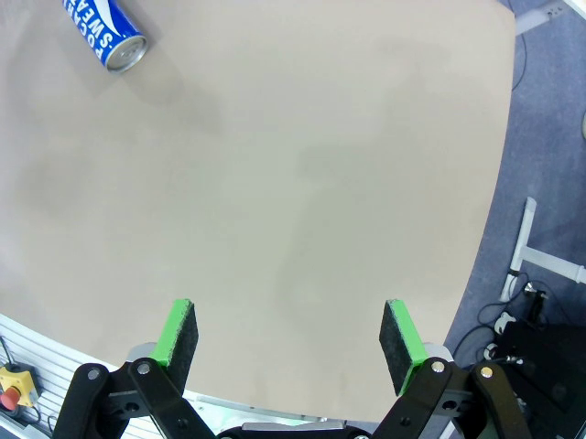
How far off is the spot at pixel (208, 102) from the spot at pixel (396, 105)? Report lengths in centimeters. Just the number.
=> 19.8
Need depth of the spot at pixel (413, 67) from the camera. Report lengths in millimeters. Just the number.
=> 324
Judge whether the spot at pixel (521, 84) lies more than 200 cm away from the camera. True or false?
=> false
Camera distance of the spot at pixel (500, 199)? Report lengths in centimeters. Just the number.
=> 125.1
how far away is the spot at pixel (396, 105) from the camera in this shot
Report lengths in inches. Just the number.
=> 13.0
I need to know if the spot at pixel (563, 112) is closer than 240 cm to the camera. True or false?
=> true
